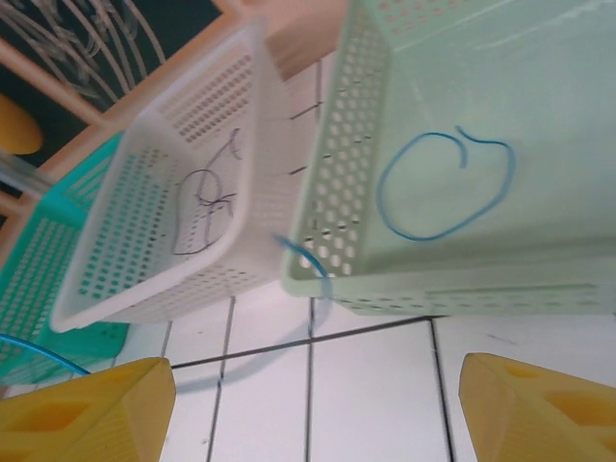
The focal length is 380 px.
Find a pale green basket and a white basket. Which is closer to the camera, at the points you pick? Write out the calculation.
Pale green basket: at (516, 71), depth ~ 31.1 cm
White basket: at (193, 201), depth ~ 53.3 cm
Compare the depths: 31.1 < 53.3
Closer to the camera: pale green basket
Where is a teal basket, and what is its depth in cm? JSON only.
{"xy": [39, 259], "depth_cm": 62.3}
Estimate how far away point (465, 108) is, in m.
0.325
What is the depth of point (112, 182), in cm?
48.4
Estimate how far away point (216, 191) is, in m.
0.508
